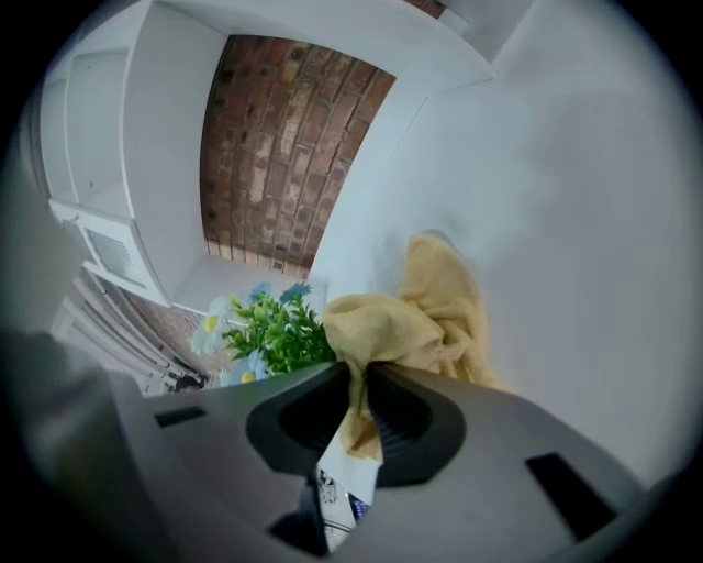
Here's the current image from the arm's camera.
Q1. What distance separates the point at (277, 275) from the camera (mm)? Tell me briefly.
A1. It's 606 millimeters away.

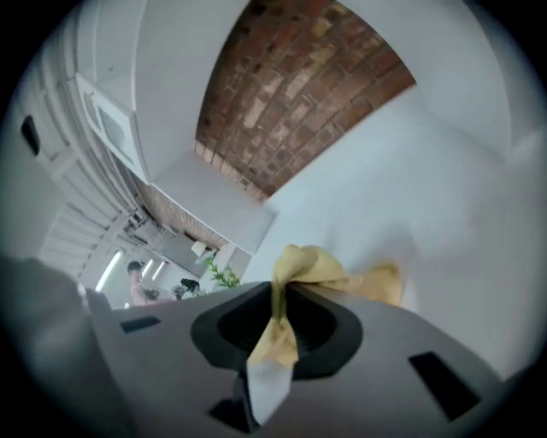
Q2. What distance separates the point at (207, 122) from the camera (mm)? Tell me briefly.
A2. It's 442 millimeters away.

